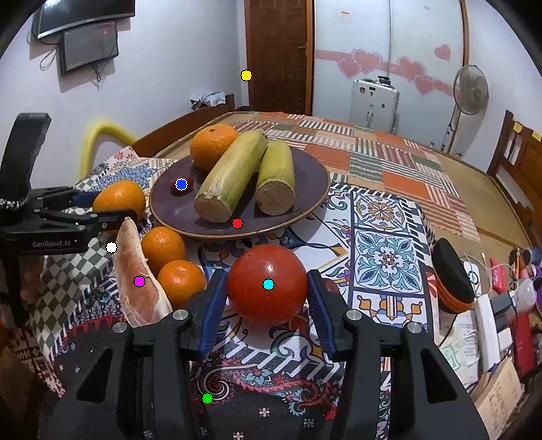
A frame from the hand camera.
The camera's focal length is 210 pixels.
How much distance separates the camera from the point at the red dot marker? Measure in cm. 17.8
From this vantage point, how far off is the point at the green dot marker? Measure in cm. 8.6
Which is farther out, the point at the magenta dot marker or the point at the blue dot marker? point at the blue dot marker
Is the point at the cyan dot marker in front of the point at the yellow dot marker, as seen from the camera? yep
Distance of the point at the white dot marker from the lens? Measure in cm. 17.6
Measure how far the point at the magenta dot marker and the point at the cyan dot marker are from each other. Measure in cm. 8.1
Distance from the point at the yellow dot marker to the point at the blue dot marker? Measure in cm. 280.1
